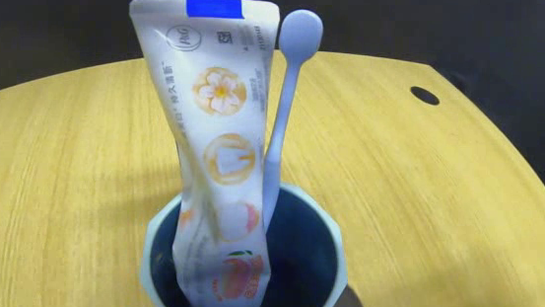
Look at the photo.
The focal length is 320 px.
**Give the pixel coordinates of the wooden desk.**
(1, 258)

**How far is the white toothpaste tube from where the picture was taken, in mm? Reply in plain English.**
98 mm from the camera.

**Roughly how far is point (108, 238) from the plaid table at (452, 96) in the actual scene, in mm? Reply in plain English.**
This photo doesn't show any plaid table.

